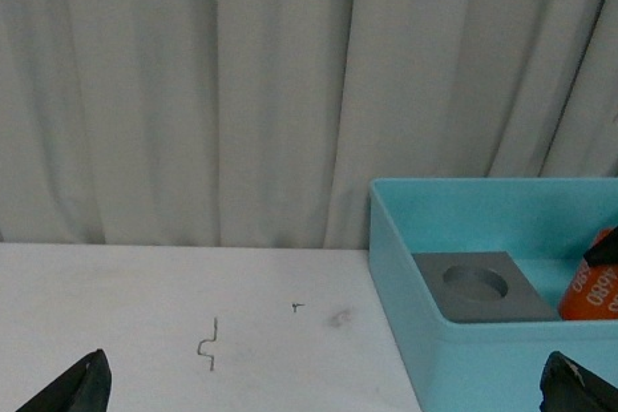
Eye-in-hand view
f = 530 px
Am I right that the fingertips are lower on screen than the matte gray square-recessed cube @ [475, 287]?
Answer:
Yes
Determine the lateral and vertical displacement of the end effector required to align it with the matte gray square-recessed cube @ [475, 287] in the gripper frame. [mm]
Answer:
Right 162 mm; down 177 mm
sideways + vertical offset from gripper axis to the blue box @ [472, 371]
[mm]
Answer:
Right 137 mm; down 195 mm
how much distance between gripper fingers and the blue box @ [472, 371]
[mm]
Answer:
About 312 mm
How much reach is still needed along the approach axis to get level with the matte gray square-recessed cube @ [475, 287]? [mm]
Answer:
About 280 mm
